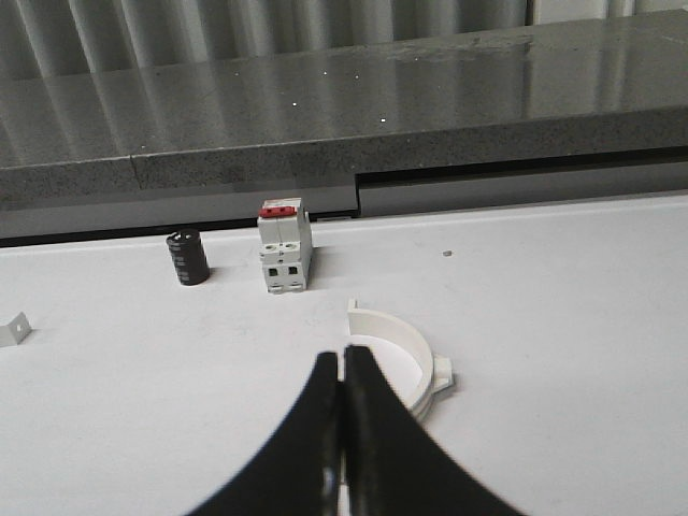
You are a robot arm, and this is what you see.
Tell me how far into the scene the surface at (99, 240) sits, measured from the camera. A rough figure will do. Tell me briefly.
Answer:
Looks like 0.61 m.
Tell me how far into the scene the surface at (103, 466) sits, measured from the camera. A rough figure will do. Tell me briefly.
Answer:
Looks like 0.33 m.
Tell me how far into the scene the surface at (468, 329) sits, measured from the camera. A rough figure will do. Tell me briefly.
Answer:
Looks like 0.40 m.
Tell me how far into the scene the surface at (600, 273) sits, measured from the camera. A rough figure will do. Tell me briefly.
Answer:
Looks like 0.44 m.
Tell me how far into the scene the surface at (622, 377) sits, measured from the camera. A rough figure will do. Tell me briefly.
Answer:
Looks like 0.34 m.
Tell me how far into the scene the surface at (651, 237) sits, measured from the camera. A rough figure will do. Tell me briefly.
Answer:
Looks like 0.48 m.
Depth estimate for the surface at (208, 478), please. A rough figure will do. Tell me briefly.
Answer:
Its depth is about 0.31 m.
